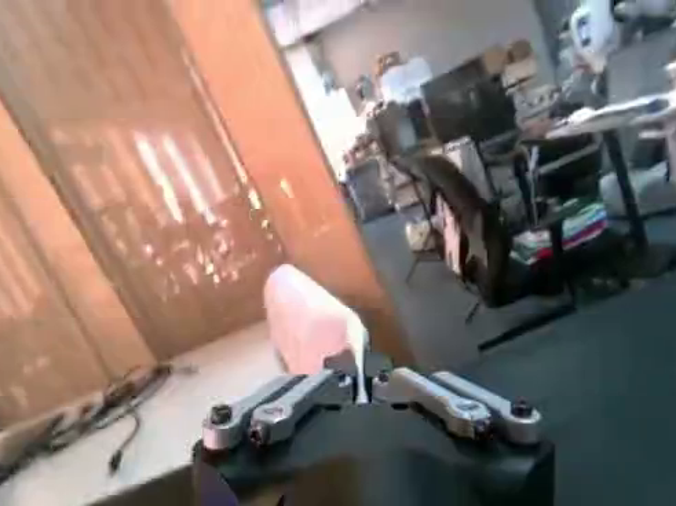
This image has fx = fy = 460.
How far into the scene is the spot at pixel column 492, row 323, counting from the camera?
roughly 237 centimeters

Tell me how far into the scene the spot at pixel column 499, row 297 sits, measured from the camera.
roughly 176 centimeters

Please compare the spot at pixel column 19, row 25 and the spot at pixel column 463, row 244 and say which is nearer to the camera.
the spot at pixel column 19, row 25

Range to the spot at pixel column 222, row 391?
roughly 92 centimeters

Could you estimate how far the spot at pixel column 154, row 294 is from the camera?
roughly 140 centimeters

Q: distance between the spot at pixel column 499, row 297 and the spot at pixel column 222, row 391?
roughly 121 centimeters

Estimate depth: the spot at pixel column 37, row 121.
roughly 130 centimeters

